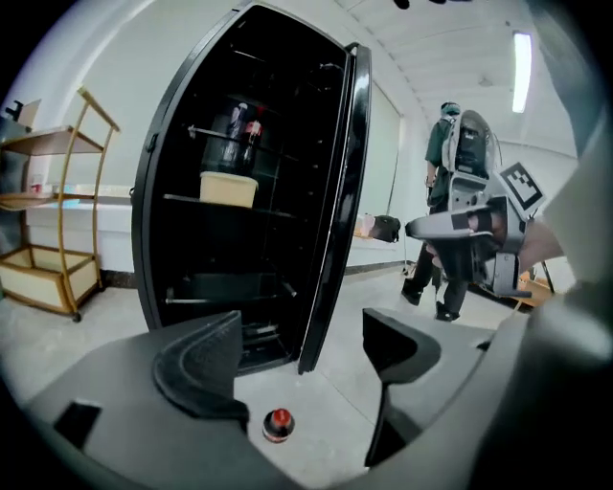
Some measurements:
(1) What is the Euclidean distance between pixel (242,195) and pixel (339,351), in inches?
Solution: about 24.2 in
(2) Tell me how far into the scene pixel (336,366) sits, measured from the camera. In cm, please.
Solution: about 41.2 cm
